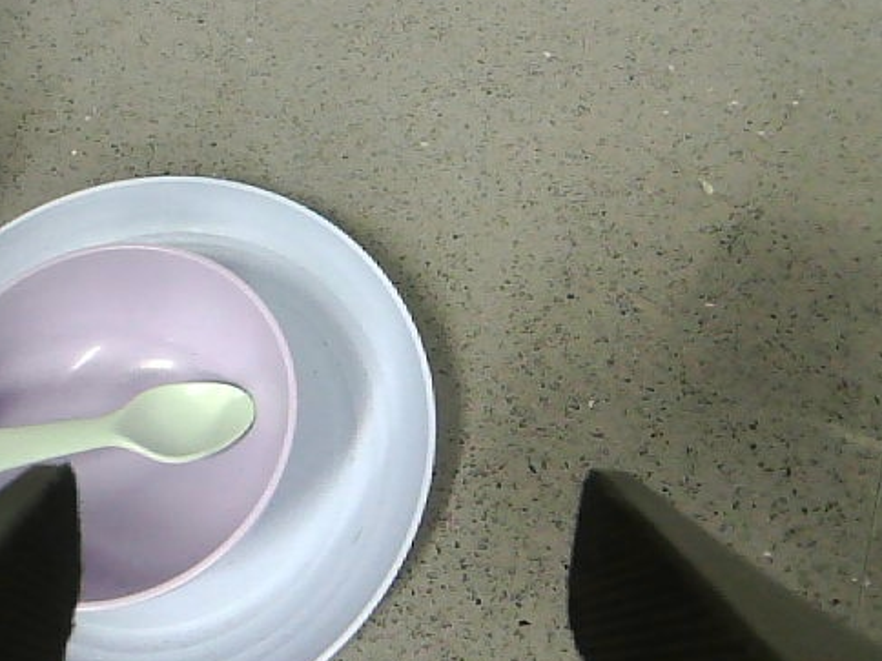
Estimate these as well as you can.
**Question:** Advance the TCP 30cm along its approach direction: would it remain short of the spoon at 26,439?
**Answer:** No

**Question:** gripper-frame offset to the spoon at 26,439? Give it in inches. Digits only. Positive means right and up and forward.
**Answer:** -4, -3, 7

